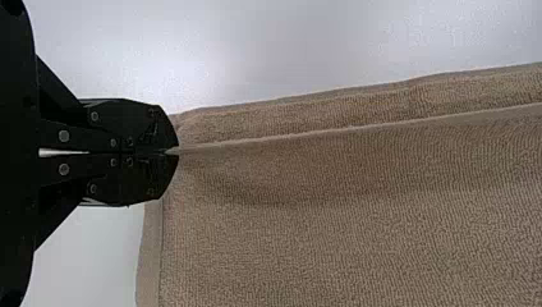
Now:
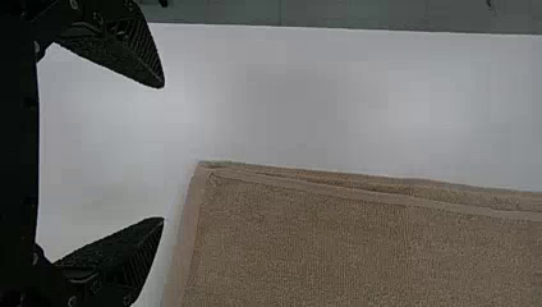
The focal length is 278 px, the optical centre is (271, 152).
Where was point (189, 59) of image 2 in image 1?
out of view
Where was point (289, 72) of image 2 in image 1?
out of view
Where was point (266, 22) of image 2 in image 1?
out of view
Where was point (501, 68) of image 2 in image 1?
out of view
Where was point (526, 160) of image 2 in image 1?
out of view
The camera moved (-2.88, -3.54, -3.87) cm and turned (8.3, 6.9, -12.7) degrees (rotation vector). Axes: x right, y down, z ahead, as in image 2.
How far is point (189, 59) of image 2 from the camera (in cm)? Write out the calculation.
Same point in image 1: out of view, so can't triangulate
Depth by eye ≈ 33.6 cm
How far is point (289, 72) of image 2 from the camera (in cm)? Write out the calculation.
Same point in image 1: out of view, so can't triangulate
Depth by eye ≈ 33.4 cm
